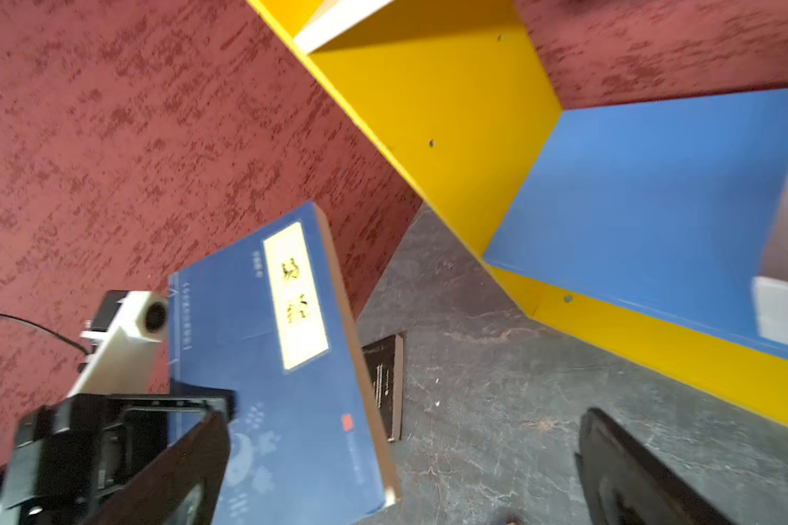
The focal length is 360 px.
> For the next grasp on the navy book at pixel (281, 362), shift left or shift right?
left
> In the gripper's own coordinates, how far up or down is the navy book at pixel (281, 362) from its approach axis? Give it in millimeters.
down: 76mm
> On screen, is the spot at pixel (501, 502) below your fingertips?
yes
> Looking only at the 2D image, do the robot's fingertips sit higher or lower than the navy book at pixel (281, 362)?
lower
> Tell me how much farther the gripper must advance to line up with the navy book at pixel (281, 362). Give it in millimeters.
99mm
